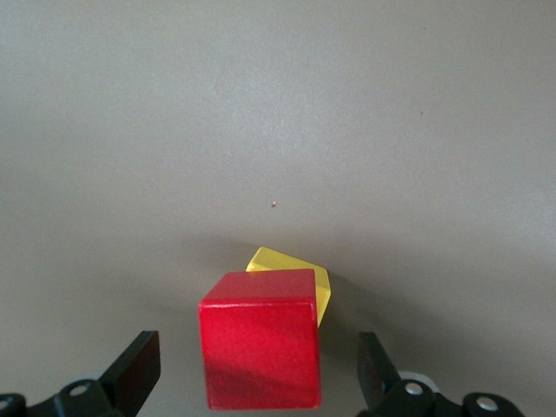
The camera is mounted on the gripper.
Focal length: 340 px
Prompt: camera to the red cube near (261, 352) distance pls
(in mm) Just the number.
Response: 142

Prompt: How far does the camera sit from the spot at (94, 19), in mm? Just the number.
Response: 231

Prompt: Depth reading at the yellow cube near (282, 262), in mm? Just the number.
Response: 216

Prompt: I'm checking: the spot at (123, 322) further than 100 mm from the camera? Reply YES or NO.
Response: YES

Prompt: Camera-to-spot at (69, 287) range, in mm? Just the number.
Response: 251

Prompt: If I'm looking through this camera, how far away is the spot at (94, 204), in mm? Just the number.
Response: 244

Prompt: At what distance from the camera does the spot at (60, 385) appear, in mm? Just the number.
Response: 260

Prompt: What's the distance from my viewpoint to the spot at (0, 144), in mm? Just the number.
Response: 244

